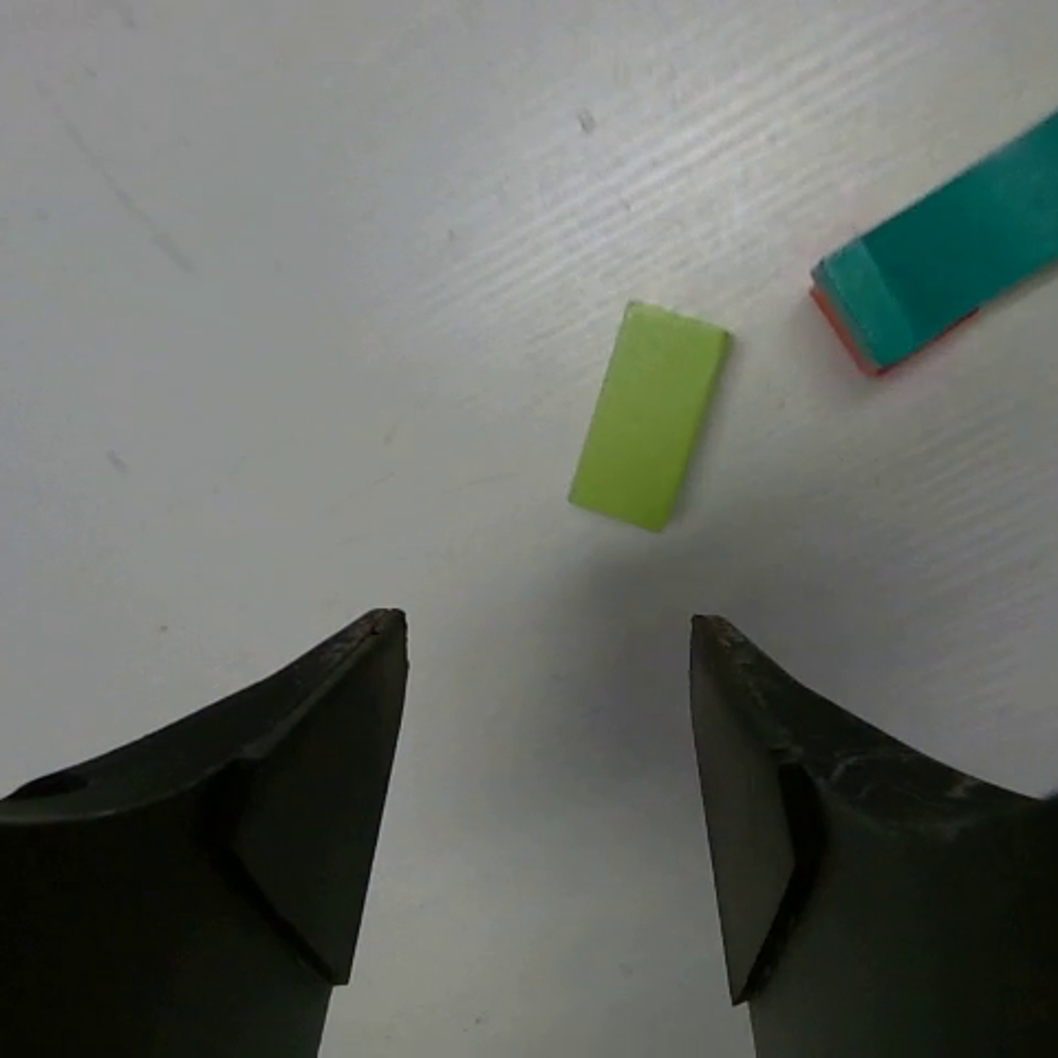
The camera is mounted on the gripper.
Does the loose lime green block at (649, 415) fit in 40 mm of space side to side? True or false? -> True
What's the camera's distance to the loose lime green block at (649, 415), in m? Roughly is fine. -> It's about 0.20 m away.
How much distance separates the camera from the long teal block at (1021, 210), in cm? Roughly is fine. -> About 16 cm from the camera.
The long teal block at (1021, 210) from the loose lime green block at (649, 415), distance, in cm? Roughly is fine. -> Close to 9 cm.
